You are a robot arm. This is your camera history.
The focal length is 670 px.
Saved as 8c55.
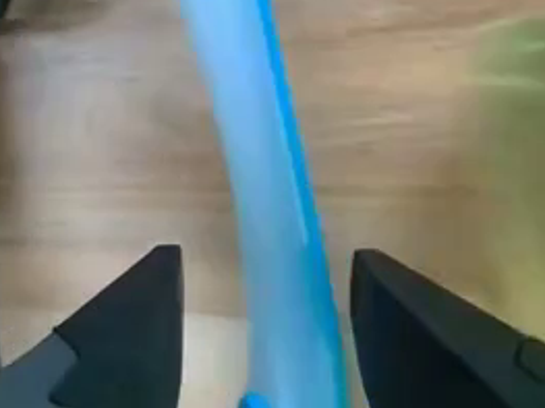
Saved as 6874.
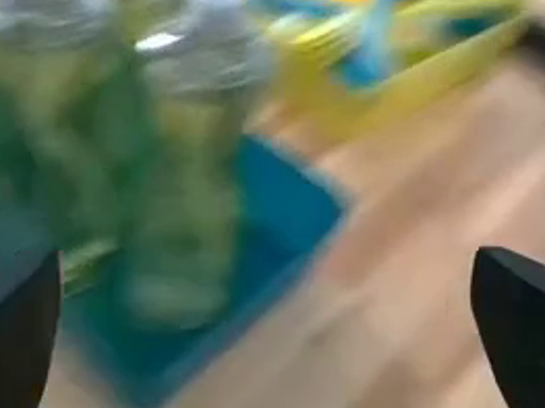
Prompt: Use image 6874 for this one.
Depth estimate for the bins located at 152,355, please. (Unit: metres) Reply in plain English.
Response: The bins located at 152,355 sits about 0.414 m away.

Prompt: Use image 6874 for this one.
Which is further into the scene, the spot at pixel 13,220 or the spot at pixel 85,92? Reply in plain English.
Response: The spot at pixel 13,220 is farther.

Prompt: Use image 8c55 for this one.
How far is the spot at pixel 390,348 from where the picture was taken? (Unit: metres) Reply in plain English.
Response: Close to 0.091 m.

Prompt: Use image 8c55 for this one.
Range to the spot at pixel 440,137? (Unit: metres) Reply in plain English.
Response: 0.120 m or so.

